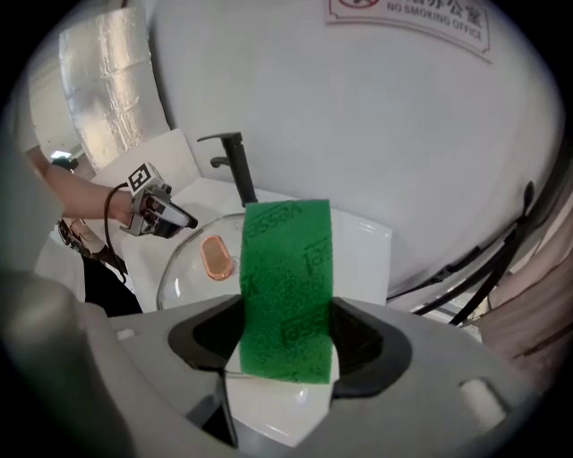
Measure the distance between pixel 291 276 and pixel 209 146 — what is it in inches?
20.66

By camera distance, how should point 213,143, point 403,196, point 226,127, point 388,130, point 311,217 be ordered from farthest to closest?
point 213,143, point 226,127, point 403,196, point 388,130, point 311,217

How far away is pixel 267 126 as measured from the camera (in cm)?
27.0

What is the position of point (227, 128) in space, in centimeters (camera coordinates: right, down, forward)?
(-17.7, -29.6, 32.1)

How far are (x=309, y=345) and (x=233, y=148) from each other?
0.32 m

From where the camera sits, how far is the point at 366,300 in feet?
0.58

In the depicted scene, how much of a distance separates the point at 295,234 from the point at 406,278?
0.42m

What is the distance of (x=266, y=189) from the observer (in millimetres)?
388

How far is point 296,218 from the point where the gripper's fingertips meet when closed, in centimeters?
6.4

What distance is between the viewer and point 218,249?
16.7 centimetres

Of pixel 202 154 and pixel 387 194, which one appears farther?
pixel 202 154

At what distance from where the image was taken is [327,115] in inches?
7.80

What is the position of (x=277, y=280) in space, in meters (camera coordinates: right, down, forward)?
(-0.009, 0.042, 0.105)

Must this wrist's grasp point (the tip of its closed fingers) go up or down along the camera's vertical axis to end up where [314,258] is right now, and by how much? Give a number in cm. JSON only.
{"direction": "up", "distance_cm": 3.0}

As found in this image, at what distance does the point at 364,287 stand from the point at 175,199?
65.2 cm

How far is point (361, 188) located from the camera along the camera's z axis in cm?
25.4

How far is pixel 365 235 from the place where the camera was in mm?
252

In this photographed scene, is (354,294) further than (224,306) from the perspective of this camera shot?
Yes

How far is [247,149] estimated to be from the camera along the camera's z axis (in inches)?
13.37

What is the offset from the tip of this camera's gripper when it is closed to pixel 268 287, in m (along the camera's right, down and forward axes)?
(-0.010, -0.005, -0.002)

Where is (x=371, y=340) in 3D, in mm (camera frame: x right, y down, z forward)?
(43, 58, 52)

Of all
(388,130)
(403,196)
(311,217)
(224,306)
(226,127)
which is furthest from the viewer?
(226,127)

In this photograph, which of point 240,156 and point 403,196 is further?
point 240,156

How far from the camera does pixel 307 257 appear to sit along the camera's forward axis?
107 mm

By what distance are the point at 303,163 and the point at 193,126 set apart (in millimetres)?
453

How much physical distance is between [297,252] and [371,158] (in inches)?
8.97

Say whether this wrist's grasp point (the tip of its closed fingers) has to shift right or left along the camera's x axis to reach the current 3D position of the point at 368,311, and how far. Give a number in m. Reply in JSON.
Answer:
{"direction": "right", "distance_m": 0.056}
